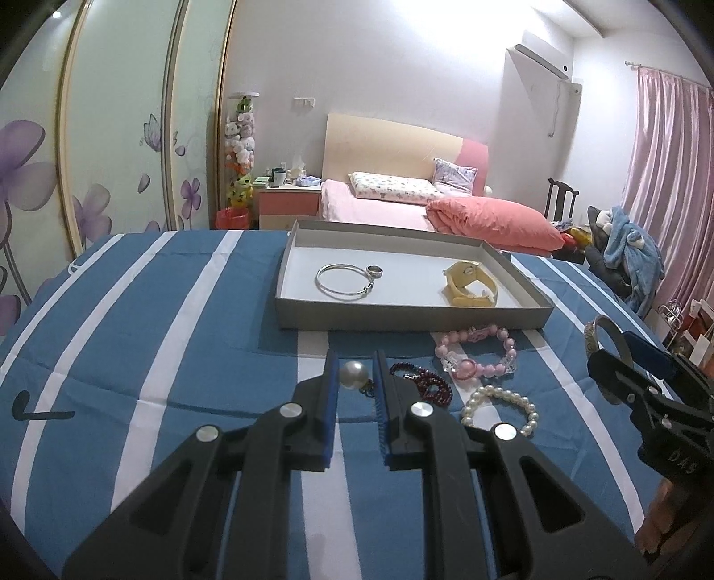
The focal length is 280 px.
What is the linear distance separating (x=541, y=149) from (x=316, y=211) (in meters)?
2.524

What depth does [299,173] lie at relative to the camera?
6.466 feet

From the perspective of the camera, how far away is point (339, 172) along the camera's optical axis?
2078 millimetres

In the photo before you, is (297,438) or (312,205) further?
(312,205)

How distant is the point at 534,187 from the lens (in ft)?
7.977

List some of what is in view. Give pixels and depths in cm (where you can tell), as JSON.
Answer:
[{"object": "yellow watch", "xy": [469, 285], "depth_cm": 37.0}, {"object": "ring", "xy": [374, 271]}, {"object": "grey tray", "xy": [401, 317], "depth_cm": 25.6}, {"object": "white pearl bracelet", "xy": [502, 408]}, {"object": "grey open bangle", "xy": [602, 332]}, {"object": "silver bangle", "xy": [343, 280]}]

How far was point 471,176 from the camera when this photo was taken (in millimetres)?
2148

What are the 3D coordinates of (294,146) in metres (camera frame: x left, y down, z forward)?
(0.499, -1.174, 1.963)

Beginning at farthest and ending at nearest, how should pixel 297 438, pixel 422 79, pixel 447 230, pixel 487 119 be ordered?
pixel 487 119
pixel 422 79
pixel 447 230
pixel 297 438

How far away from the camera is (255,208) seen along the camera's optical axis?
6.469ft

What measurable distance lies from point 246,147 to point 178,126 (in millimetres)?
669

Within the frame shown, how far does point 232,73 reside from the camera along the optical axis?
149.9 cm

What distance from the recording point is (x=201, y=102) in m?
1.308

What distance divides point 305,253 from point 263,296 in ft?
0.373

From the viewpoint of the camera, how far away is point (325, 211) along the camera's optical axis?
166.8 centimetres

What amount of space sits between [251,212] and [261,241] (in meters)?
1.777

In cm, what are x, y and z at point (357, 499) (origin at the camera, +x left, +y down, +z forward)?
(-0.1, 12.7, 13.2)

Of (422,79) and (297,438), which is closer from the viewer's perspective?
(297,438)
